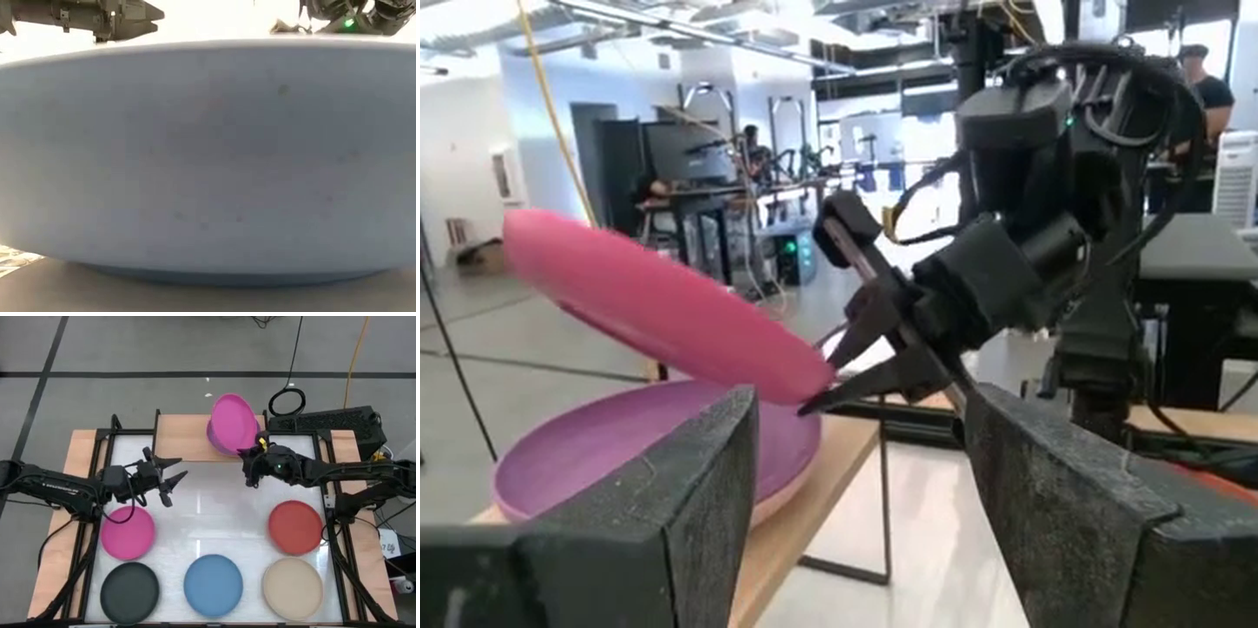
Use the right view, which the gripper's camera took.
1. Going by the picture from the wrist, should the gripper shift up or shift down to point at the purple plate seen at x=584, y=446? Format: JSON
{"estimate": "down"}
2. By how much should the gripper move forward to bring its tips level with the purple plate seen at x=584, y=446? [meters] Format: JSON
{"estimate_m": 0.234}
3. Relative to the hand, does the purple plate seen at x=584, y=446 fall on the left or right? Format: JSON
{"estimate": "left"}
